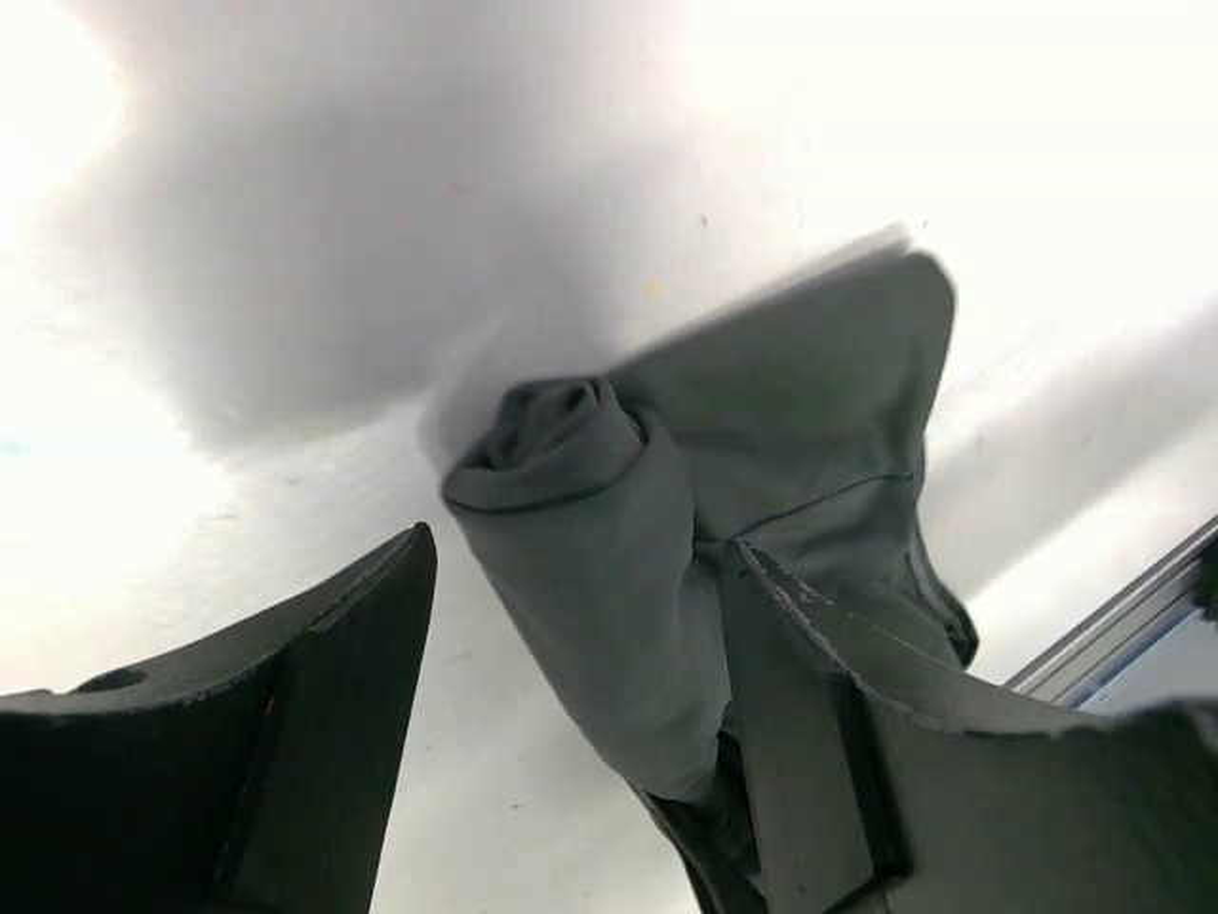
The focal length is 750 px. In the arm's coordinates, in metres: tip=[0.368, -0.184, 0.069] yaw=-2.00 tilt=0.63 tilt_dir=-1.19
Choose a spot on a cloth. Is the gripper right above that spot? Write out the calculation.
Cloth: pixel (771, 427)
Where the gripper would land: (517, 481)
Gap right in the image ≈ 0.087 m
Gap up in the image ≈ -0.007 m (measured parallel to the ground, though from here the point appears above the landing spot)
Image right, in the arm's axes = (cos(yaw), sin(yaw)) = (cos(-2.00), sin(-2.00)) = (-0.416, -0.909)
Image up, in the arm's axes = (-sin(yaw), cos(yaw)) = (0.909, -0.416)
Move = gap right × image right + gap up × image up = 0.087 × (-0.416, -0.909) + (-0.007) × (0.909, -0.416) = (-0.043, -0.076) m
Goal = tip + move = (0.368, -0.184) + (-0.043, -0.076) = (0.325, -0.260) m
Distance to move = √((-0.043)² + (-0.076)²) = 0.087 m
Lined up (within 0.02 m)? 0.087 ≥ 0.02, so no
